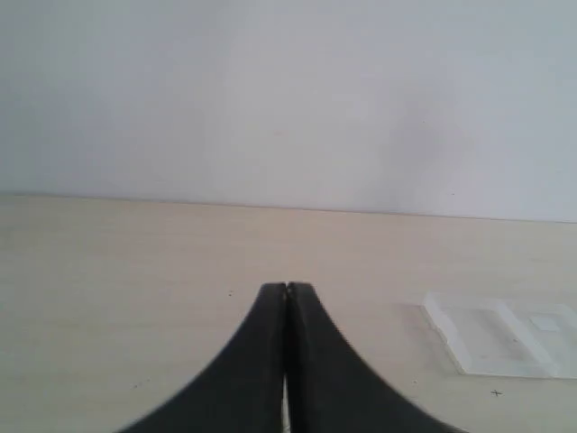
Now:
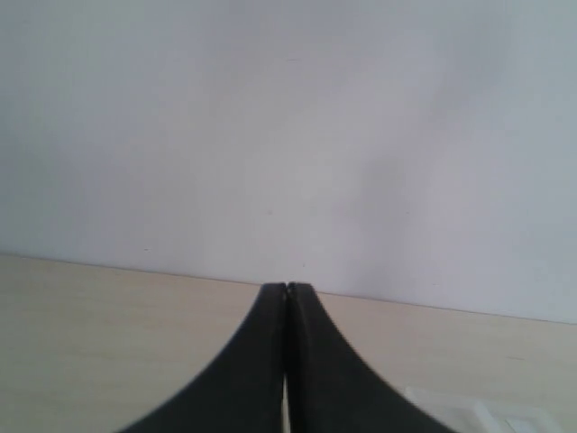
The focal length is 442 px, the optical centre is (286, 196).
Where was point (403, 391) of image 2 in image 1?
[423, 297]
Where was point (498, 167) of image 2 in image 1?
[517, 61]
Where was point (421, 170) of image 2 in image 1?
[434, 72]
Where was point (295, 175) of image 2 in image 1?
[298, 90]
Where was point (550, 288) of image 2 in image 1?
[571, 187]
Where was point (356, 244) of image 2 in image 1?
[368, 159]
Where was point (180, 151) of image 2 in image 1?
[174, 73]
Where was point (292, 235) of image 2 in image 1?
[301, 155]
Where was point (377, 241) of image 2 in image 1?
[390, 153]
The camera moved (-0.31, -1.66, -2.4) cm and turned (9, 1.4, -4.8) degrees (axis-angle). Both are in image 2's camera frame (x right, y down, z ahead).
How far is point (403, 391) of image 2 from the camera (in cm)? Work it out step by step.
Match in image 1: (423, 297)
Lens distortion: small
Corrected for the turn = (423, 297) rotated by (-9, -1.4, 4.8) degrees = (406, 384)
Parallax in y = 384 - 391 = -7 px, too small to triangulate
Estimated depth ≈ 52.8 cm
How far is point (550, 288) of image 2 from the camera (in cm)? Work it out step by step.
Match in image 1: (571, 187)
Lens distortion: small
Corrected for the turn = (571, 187) rotated by (-9, -1.4, 4.8) degrees = (556, 280)
Parallax in y = 280 - 288 = -8 px, too small to triangulate
Estimated depth ≈ 82.4 cm
